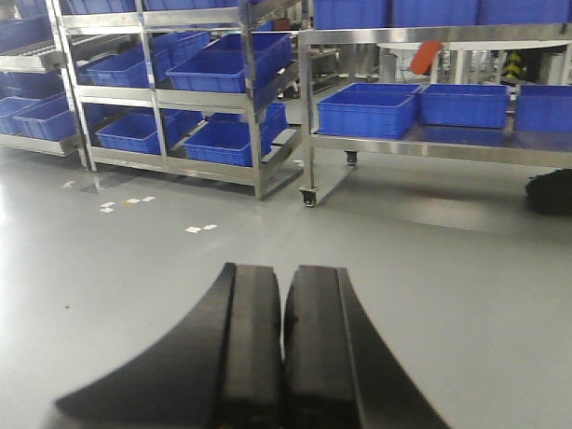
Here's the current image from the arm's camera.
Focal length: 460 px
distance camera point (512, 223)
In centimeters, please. 208.5 cm
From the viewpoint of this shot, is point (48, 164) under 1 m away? no
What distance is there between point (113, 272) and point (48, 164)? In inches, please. 64.5 in
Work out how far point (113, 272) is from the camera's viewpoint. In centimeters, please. 182.0 cm
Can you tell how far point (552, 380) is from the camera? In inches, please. 50.0 in
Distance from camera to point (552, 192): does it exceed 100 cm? yes
